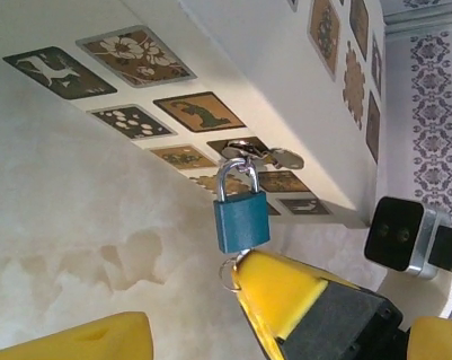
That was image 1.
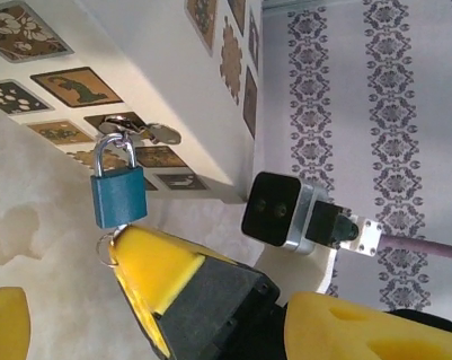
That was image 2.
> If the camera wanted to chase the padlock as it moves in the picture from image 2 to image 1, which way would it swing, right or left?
right
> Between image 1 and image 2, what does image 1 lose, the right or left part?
right
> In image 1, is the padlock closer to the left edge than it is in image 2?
no
